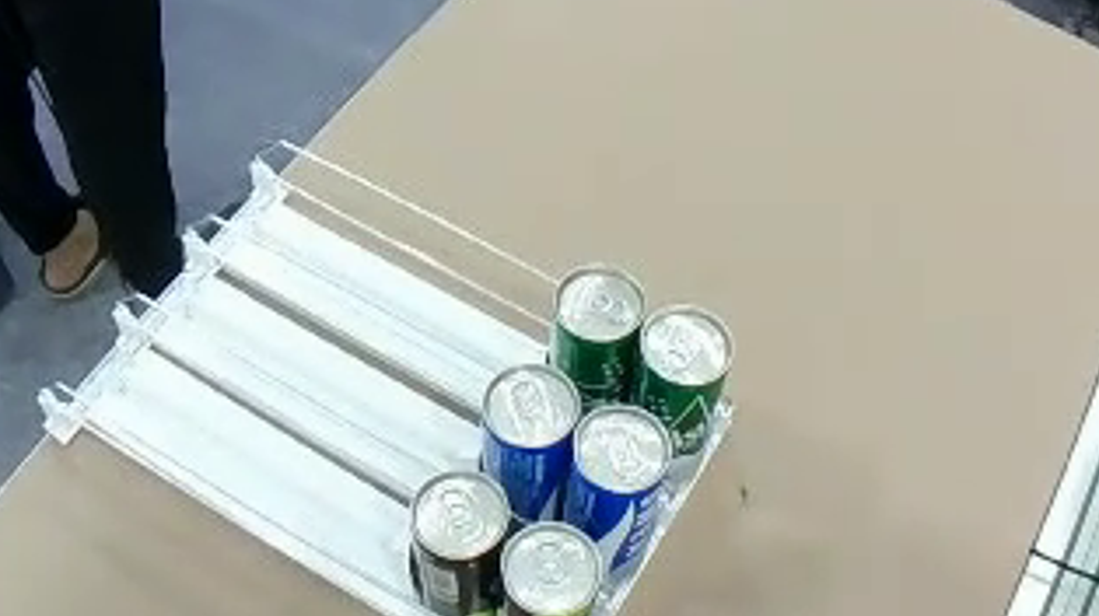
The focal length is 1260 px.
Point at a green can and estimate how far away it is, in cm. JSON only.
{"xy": [684, 344], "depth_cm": 68.4}
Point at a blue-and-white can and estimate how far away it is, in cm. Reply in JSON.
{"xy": [621, 449], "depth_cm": 65.0}
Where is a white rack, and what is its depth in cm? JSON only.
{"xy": [302, 379], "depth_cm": 81.4}
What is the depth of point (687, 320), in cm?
69.5
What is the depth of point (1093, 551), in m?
0.946
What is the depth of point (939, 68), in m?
1.010
